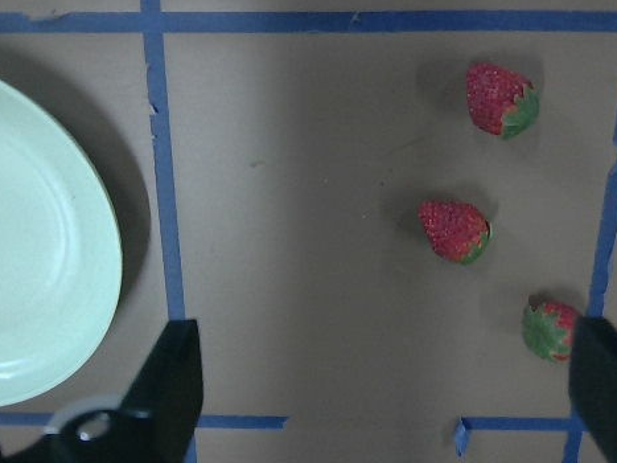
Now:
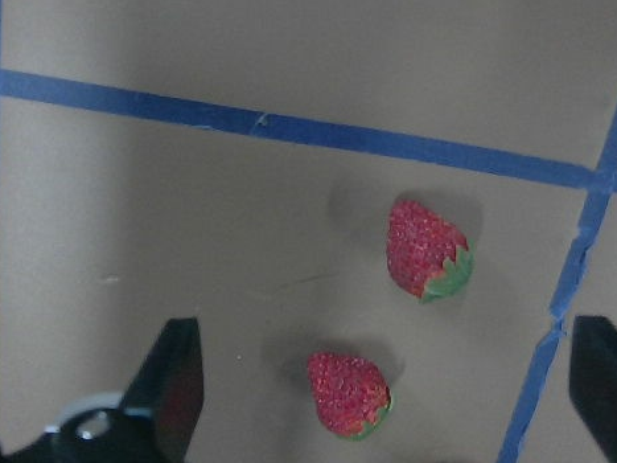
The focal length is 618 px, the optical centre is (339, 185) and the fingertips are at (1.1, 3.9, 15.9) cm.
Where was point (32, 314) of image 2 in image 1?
[203, 202]
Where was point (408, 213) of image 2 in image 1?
[480, 70]
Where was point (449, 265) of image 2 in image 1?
[519, 100]
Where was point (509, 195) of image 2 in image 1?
[562, 46]
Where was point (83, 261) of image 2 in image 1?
[236, 153]
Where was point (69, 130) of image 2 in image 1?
[214, 51]
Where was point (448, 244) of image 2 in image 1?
[516, 85]
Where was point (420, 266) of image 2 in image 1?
[495, 104]
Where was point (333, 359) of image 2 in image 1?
[438, 203]
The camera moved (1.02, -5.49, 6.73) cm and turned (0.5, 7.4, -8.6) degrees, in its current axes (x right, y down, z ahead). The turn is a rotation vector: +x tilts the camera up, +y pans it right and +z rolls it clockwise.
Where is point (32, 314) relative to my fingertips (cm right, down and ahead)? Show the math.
In image 1: (203, 202)
Lens distortion: small
Corrected for the turn = (203, 202) rotated by (-0.5, -7.4, 8.6) degrees = (115, 181)
Disparity in y = 181 - 314 = -133 px
Pixels from centre = 181 - 185 = -4 px
Depth = (focal length · move down - pixels from centre · move ahead) / disparity = (618 · (-5.49) - (-4) · 6.73) / (-133) = (-3392.82 - (-26.92)) / (-133) = -3365.9 / (-133) = 25.3 cm
Right of the camera = (x - centre x) · depth / focal length = (32 - 339) · 25.3 / 618 = -12.6 cm
Down from the camera = (y - centre y) · depth / focal length = (314 - 185) · 25.3 / 618 = 5.3 cm
Offset = (right, down, depth) - fingertips = (-12.6, 5.3, 25.3) - (1.1, 3.9, 15.9) = (-13.7, 1.4, 9.4) cm
Is that point where the fingertips would close? no
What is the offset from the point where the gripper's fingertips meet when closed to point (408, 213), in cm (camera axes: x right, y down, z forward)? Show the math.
In image 1: (480, 70)
Lens distortion: small
Corrected for the turn = (480, 70) rotated by (-0.5, -7.4, 8.6) degrees = (413, 94)
Disparity in y = 94 - 213 = -119 px
Pixels from centre = 94 - 185 = -91 px
Depth = (focal length · move down - pixels from centre · move ahead) / disparity = (618 · (-5.49) - (-91) · 6.73) / (-119) = (-3392.82 - (-612.43)) / (-119) = -2780.39 / (-119) = 23.4 cm
Right of the camera = (x - centre x) · depth / focal length = (408 - 339) · 23.4 / 618 = 2.6 cm
Down from the camera = (y - centre y) · depth / focal length = (213 - 185) · 23.4 / 618 = 1.1 cm
Offset = (right, down, depth) - fingertips = (2.6, 1.1, 23.4) - (1.1, 3.9, 15.9) = (1.5, -2.8, 7.5) cm
Is that point where the fingertips would close? no
